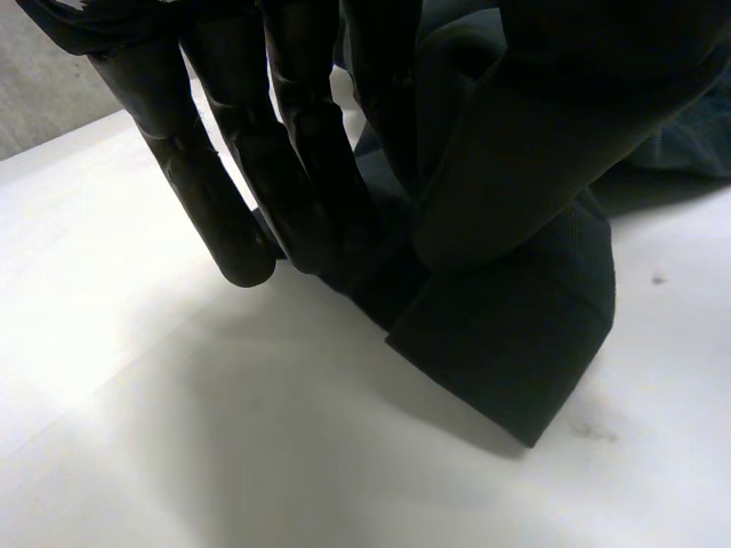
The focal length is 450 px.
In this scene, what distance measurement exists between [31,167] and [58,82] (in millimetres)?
192

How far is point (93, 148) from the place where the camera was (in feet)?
1.43

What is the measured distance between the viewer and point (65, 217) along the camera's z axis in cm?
29.6

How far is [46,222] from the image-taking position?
0.29 meters

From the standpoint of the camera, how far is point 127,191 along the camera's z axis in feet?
1.02

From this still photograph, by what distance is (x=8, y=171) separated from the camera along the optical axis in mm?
454

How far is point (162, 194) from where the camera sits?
294 millimetres

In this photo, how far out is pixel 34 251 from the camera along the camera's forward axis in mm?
262

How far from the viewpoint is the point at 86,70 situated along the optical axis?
22.73 inches

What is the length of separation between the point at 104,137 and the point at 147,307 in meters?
0.36

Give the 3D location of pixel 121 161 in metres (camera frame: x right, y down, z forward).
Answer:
(-0.205, -0.098, 0.373)

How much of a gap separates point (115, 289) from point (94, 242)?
0.196 ft

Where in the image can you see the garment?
(514,344)

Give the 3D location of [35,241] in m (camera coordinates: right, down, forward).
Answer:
(-0.202, -0.022, 0.272)

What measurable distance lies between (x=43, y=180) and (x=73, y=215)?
11.9cm
